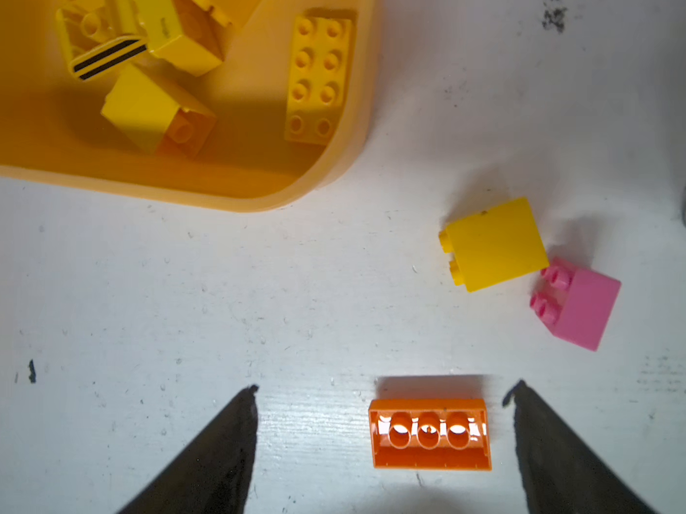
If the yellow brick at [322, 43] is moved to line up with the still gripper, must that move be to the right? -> Yes
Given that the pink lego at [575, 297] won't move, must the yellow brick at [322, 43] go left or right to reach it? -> Right
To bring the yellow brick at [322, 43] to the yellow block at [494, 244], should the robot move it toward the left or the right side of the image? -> Right
